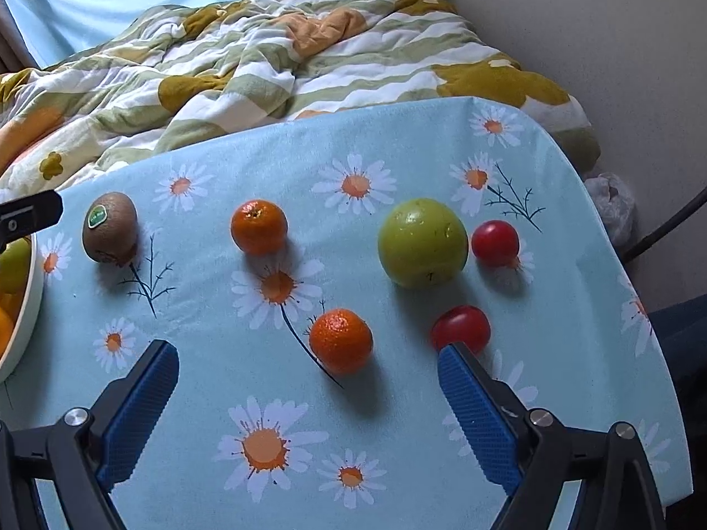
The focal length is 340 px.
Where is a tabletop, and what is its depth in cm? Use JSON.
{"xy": [416, 429], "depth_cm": 16.6}
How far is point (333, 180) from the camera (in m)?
0.256
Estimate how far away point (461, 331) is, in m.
0.168
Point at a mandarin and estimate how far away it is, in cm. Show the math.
Pixel: (341, 341)
Edges: (321, 315), (360, 368)
Size in the image = sqrt((360 - 321)**2 + (368 - 315)**2) = 66 px
Real size ~ 3.5 cm
Distance from the camera = focal length * real size / size in the image = 340 * 3.5 / 66 = 18.0 cm
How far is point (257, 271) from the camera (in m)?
0.227
